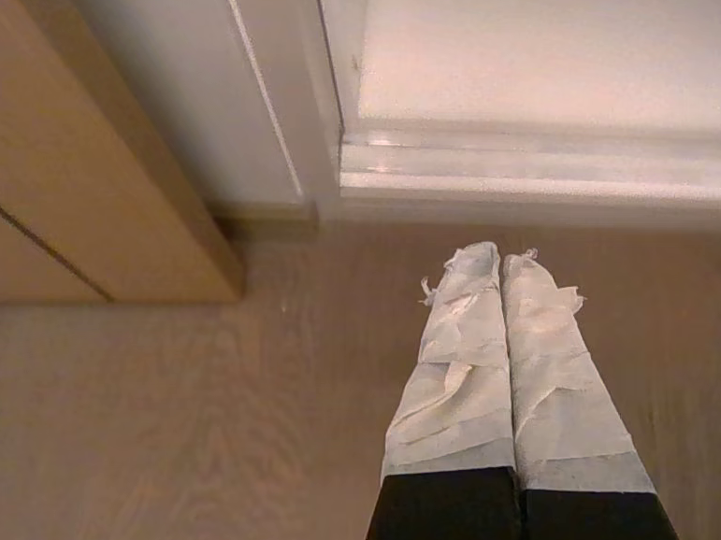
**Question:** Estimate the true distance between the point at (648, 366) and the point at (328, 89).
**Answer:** 48.4 centimeters

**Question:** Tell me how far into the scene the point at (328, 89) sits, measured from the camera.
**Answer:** 67.3 centimeters

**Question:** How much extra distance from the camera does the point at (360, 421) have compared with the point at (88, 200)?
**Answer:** 13.7 centimeters

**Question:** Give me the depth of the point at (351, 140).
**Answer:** 76.7 centimeters

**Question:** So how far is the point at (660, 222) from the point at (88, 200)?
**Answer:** 64.7 centimeters

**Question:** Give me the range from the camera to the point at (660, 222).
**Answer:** 74.3 centimeters

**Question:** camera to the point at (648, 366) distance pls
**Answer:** 67.4 centimeters

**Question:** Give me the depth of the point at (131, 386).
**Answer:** 72.9 centimeters

